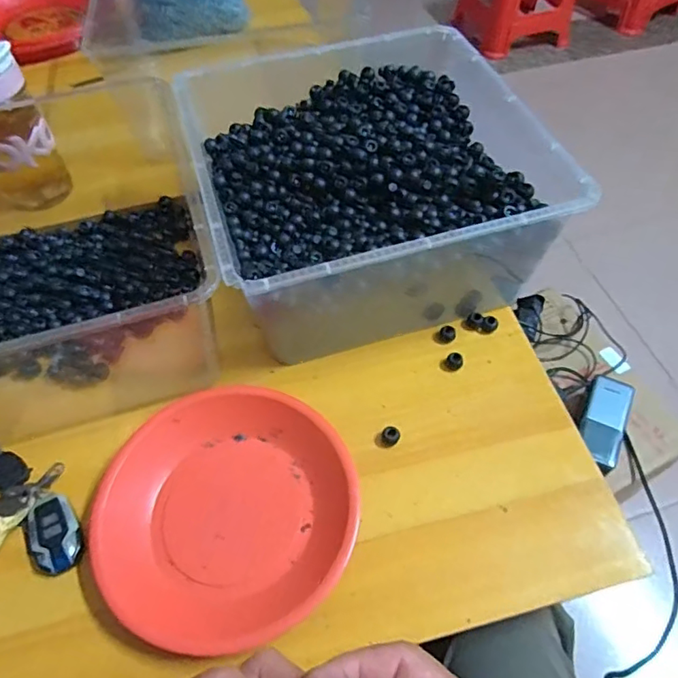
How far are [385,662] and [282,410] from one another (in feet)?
0.854

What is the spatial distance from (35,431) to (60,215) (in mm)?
261

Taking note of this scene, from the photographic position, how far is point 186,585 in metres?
0.400

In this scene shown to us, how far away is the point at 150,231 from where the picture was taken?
0.596 meters

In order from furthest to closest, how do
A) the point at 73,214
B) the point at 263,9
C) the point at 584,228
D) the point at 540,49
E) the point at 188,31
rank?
1. the point at 540,49
2. the point at 584,228
3. the point at 263,9
4. the point at 188,31
5. the point at 73,214

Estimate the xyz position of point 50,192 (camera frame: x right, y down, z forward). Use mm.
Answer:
(-326, -166, 619)

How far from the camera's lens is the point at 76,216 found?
611 mm

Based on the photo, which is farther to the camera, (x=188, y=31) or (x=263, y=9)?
(x=263, y=9)

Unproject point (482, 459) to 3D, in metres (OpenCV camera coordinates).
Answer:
(0.119, 0.099, 0.451)

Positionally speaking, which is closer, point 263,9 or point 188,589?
point 188,589

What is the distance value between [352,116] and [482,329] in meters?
0.256

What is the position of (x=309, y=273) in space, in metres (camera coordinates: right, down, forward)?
(-0.021, -0.046, 0.385)

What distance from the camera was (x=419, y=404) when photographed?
48.3cm

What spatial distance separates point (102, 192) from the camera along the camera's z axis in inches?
24.84

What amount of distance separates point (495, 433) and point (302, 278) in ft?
0.708

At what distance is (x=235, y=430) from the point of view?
46.8 centimetres

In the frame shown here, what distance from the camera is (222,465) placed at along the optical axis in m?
0.453

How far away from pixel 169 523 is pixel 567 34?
6.150 feet

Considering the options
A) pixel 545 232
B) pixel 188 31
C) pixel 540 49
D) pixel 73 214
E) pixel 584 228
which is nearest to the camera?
pixel 545 232

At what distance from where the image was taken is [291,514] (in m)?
0.429

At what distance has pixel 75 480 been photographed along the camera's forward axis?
17.50 inches

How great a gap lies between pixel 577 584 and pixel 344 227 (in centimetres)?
35.7

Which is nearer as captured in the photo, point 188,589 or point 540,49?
point 188,589
